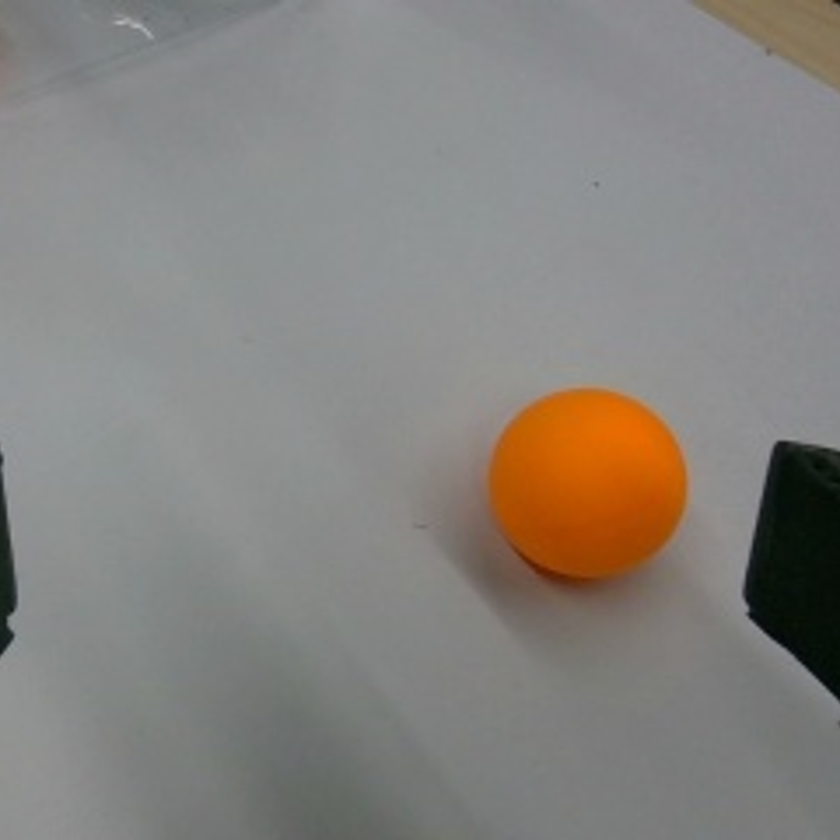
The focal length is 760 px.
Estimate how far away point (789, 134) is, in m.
0.254
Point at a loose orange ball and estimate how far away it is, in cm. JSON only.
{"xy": [593, 477], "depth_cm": 14.5}
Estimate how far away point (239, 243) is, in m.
0.216
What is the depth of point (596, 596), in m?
0.168
